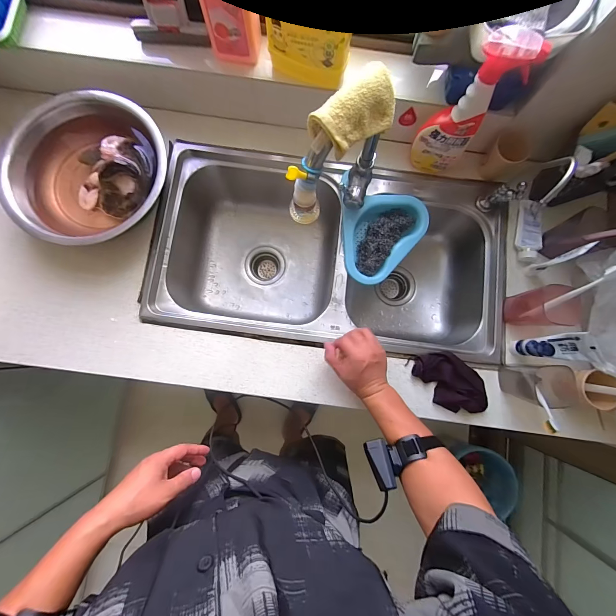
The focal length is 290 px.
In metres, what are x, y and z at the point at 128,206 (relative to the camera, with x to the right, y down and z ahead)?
(-0.372, -0.211, 0.609)

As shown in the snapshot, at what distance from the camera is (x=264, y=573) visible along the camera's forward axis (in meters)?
0.263

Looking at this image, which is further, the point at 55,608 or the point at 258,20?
the point at 258,20

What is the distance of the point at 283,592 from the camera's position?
263mm

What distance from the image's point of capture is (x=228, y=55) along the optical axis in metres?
0.562

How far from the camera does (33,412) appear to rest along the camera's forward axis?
829 millimetres

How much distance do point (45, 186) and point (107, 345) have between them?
341 millimetres

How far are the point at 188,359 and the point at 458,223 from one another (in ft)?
2.306

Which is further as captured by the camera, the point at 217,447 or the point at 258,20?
the point at 217,447

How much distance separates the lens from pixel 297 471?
0.576 metres

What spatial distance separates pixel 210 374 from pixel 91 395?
689 millimetres

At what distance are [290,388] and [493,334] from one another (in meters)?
0.445

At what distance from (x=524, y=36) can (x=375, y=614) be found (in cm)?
70.5

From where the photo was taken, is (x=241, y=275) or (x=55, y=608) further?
(x=241, y=275)

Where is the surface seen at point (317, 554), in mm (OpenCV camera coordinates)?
(9, 258, 308)

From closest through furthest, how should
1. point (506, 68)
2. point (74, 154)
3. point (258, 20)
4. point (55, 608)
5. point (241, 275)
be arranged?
point (55, 608) < point (506, 68) < point (258, 20) < point (74, 154) < point (241, 275)

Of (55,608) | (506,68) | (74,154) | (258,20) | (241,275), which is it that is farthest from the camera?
(241,275)

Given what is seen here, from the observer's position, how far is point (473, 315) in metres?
0.673

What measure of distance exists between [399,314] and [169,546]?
26.16 inches

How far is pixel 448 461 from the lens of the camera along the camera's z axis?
0.414m

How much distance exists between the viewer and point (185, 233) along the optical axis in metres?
0.664

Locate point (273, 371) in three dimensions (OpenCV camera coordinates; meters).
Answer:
(-0.071, 0.131, 0.607)

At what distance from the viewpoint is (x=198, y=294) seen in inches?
29.32
